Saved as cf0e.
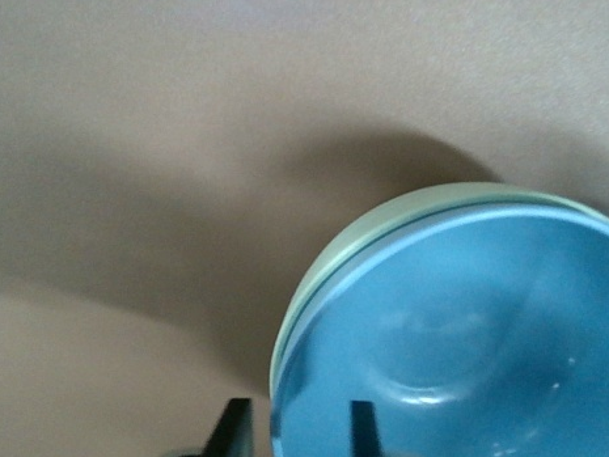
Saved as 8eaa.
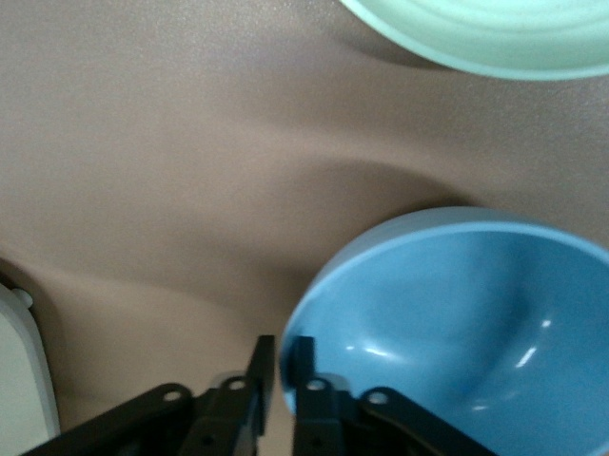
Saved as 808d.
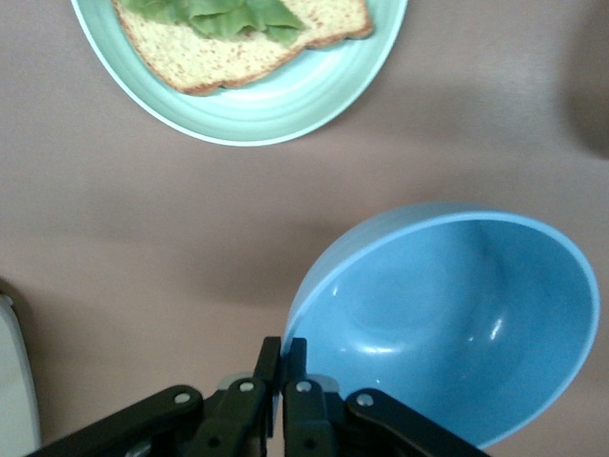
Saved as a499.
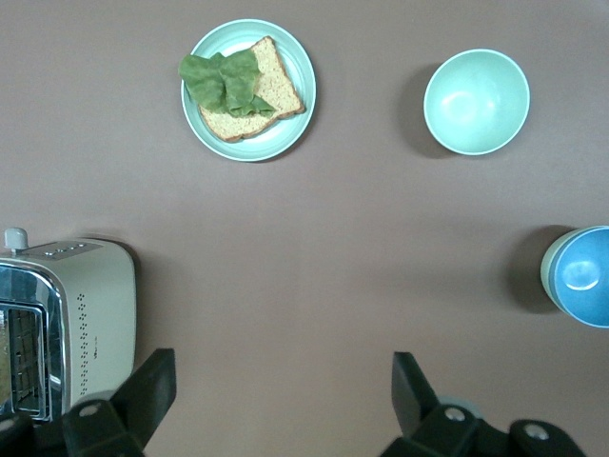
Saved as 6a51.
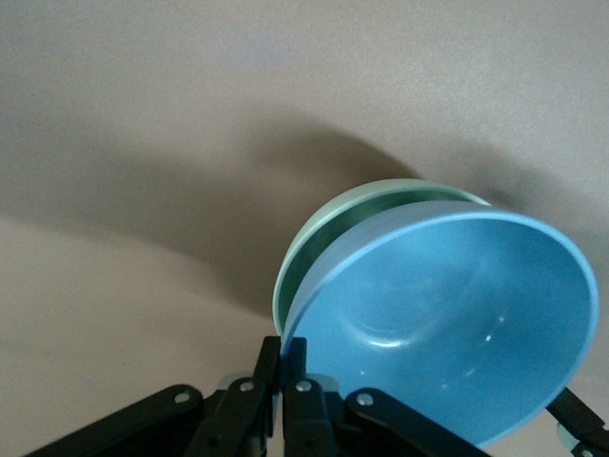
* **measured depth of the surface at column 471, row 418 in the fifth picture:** 18 centimetres
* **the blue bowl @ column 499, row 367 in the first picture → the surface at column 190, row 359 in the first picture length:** 13 centimetres
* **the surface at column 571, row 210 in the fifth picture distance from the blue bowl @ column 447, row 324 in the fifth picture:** 12 centimetres
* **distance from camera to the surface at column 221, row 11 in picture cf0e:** 17 centimetres
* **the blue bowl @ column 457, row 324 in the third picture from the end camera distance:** 20 centimetres
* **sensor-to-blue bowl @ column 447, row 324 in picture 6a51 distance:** 20 centimetres
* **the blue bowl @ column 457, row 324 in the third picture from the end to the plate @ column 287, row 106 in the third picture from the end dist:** 17 centimetres
